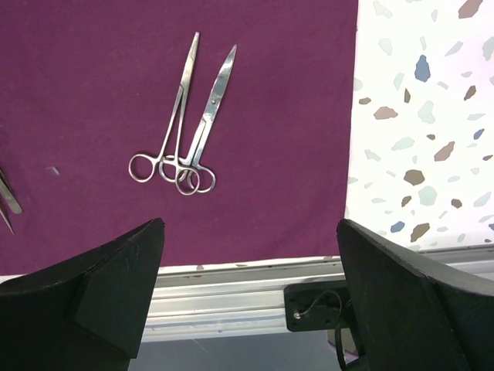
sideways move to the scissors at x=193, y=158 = Left: 5.4 centimetres.
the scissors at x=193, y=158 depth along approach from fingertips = 12.1 centimetres.
